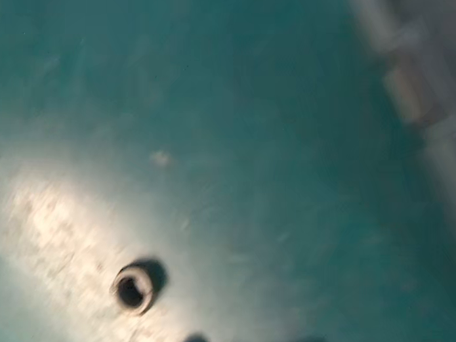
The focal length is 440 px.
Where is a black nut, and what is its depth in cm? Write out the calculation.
Location: (135, 285)
Opposite edges: (119, 304), (152, 270)
Apparent span = sqrt((152 - 119)^2 + (304 - 270)^2) = 47 px
Real span ≈ 2.3 cm
Depth = focal length * real span / apparent span = 440 * 2.3 / 47 = 21.5 cm
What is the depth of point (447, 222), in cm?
18.8
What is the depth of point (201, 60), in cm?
22.3
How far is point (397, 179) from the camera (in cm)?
19.4
